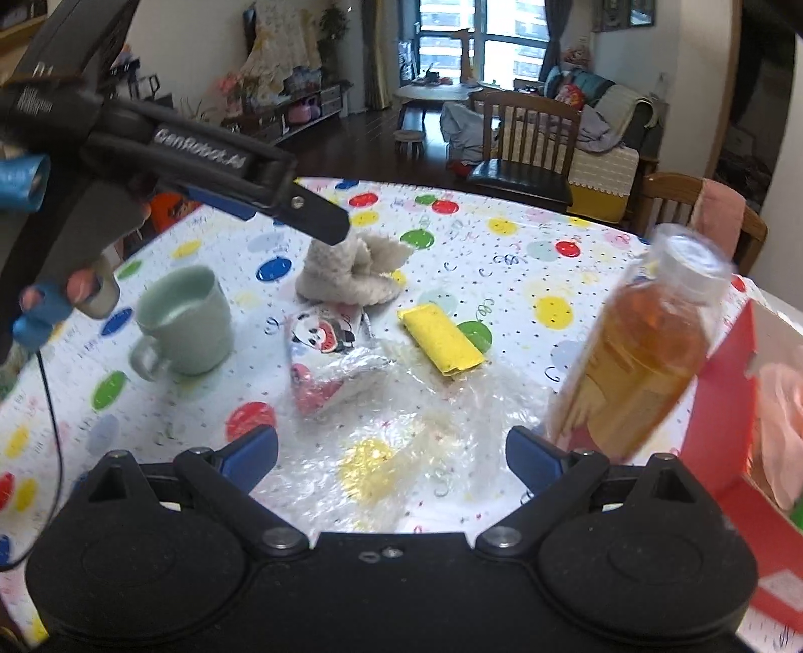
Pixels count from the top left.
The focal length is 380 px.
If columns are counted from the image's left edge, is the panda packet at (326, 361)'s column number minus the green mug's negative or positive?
Positive
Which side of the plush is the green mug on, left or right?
Left
